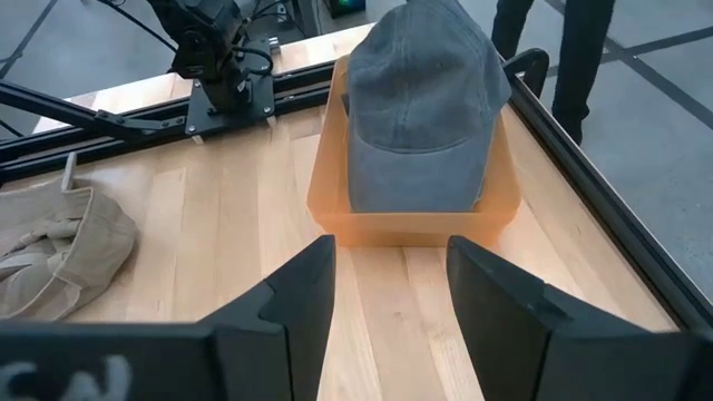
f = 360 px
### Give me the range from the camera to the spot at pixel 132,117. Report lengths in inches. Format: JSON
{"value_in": 21.3}

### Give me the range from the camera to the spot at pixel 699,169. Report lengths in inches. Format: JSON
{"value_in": 52.3}

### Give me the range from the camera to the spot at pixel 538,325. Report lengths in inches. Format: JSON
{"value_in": 2.4}

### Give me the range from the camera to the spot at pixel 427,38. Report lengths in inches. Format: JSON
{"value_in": 12.2}

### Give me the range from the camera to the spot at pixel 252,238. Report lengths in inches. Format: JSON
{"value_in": 15.7}

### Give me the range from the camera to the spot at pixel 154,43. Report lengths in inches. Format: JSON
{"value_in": 101.0}

